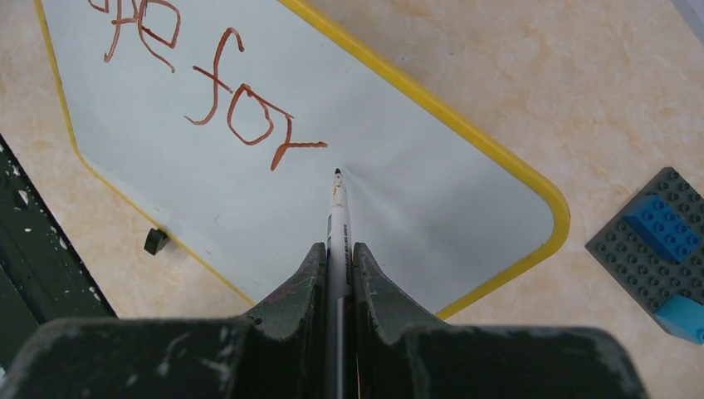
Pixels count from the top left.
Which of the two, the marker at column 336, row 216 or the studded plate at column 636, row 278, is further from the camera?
studded plate

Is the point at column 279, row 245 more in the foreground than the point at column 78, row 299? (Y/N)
Y

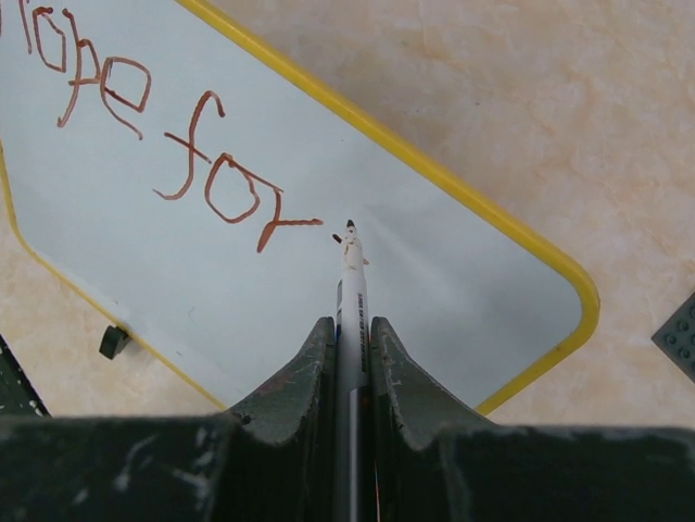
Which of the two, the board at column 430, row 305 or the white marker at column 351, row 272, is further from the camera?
board

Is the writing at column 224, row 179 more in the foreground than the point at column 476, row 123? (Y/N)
Y

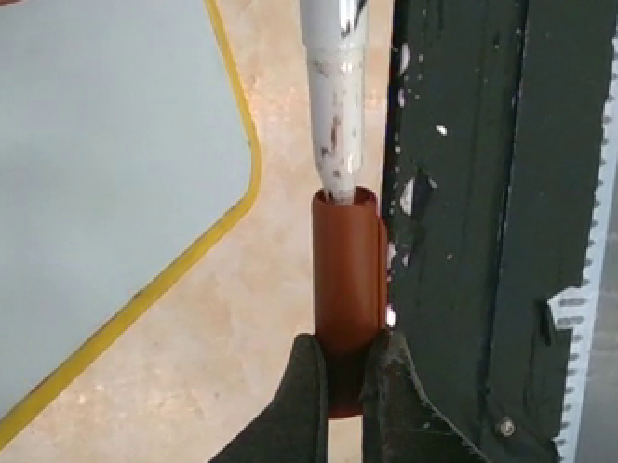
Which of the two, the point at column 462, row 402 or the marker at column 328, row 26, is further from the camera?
point at column 462, row 402

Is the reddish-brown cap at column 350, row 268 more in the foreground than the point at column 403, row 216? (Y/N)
Y

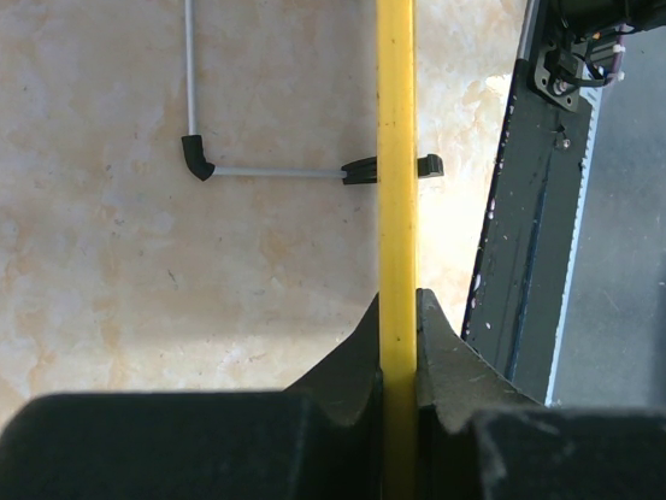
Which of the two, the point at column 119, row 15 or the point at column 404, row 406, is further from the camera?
point at column 119, row 15

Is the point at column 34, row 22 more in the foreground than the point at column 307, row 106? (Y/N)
Y

